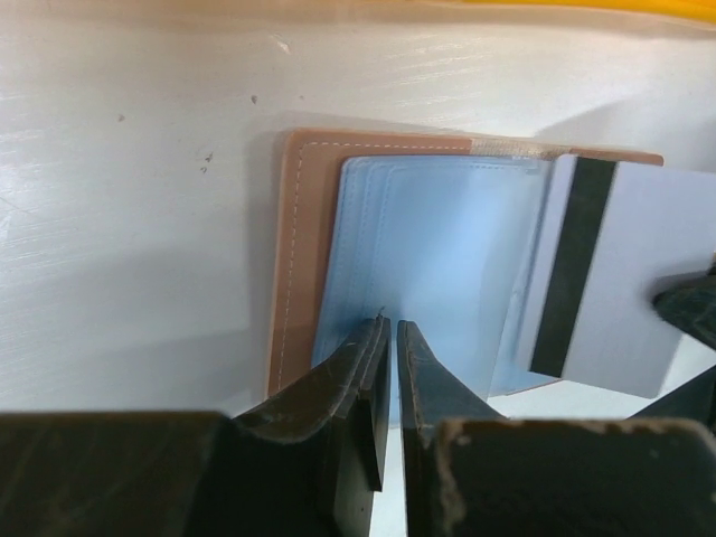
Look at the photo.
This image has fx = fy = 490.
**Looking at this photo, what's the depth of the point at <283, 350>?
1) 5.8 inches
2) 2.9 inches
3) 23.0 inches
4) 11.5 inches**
1

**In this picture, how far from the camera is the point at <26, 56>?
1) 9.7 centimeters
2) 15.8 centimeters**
1

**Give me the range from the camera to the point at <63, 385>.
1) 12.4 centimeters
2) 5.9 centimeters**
1

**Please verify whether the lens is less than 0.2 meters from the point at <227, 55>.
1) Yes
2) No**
1

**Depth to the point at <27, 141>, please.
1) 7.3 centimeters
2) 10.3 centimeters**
2

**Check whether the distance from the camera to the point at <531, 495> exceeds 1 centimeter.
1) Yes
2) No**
1

